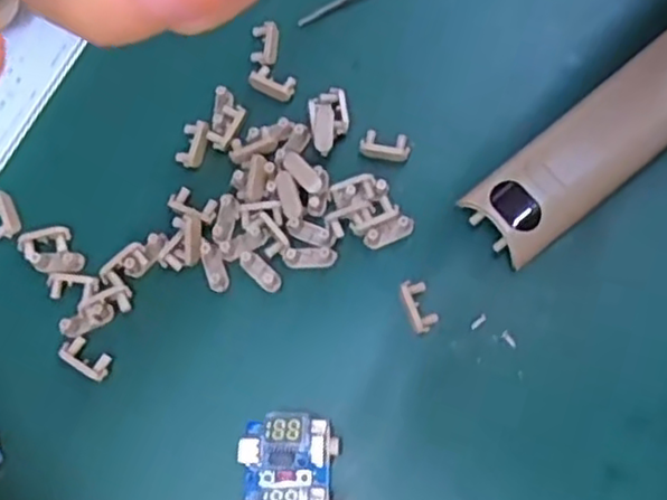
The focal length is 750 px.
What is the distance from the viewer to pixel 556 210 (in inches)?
10.51

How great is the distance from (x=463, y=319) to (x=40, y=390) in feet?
0.506

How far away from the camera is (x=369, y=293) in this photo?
0.276 m

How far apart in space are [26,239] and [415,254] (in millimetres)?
147

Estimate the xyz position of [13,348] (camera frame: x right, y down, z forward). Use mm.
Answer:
(-116, 36, 283)

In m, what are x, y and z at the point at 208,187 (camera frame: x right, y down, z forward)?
(-0.048, -0.025, 0.294)

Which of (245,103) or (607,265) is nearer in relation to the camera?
(607,265)

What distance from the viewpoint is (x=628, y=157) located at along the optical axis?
10.61 inches

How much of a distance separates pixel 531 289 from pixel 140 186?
0.509 ft

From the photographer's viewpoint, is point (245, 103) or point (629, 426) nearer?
point (629, 426)

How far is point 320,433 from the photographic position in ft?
0.846

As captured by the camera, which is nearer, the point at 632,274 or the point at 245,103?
the point at 632,274

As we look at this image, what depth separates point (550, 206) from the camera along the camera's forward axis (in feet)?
0.876

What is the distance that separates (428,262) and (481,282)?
2.1cm

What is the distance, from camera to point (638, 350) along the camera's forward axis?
0.858 ft

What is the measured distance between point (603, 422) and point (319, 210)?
0.127 m

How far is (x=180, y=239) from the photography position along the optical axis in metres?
0.283

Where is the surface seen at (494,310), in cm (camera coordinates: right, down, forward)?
(5.8, 2.2, 26.9)

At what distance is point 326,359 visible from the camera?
27.5cm

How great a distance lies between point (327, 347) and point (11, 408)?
11.4 centimetres

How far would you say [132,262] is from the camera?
0.930 feet
